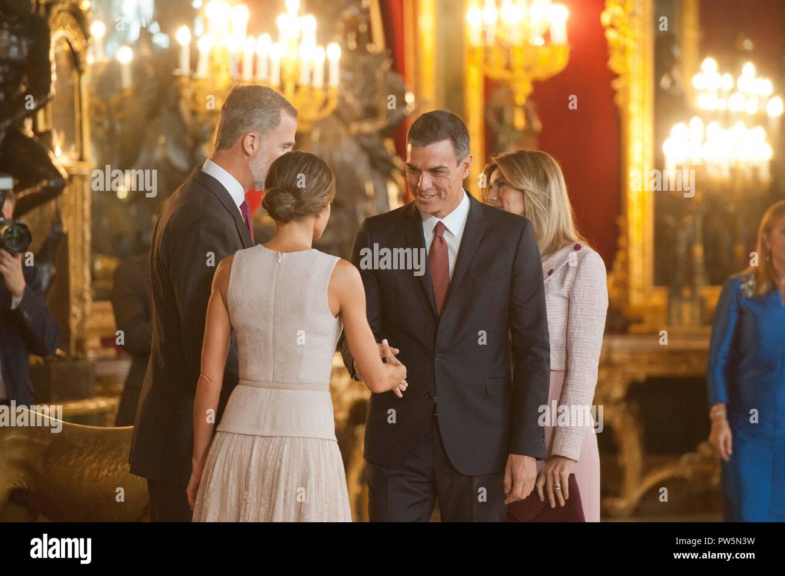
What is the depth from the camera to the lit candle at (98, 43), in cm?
1264.1
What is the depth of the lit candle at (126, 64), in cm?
1268.0
